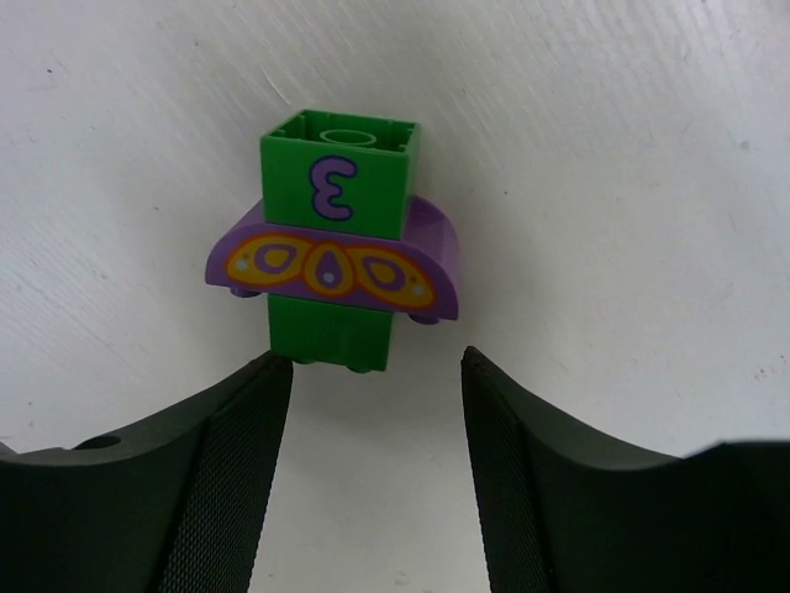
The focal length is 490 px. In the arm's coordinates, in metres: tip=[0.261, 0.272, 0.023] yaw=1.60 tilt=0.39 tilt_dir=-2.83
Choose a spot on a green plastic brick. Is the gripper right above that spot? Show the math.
Green plastic brick: pixel (338, 172)
Where the gripper would land: (381, 334)
Offset right in the image ~ -0.004 m
Offset up in the image ~ 0.062 m
Image right, in the arm's axes = (cos(yaw), sin(yaw)) = (cos(1.60), sin(1.60)) = (-0.029, 1.000)
Image up, in the arm's axes = (-sin(yaw), cos(yaw)) = (-1.000, -0.029)
Move = offset right * image right + offset up * image up = -0.004 * (-0.029, 1.000) + 0.062 * (-1.000, -0.029) = (-0.062, -0.006) m
Target = tip + move = (0.261, 0.272) + (-0.062, -0.006) = (0.199, 0.266) m
Distance to move = sqrt((-0.062)**2 + (-0.006)**2) = 0.062 m
Lined up (within 0.02 m)? 0.062 >= 0.02, so no
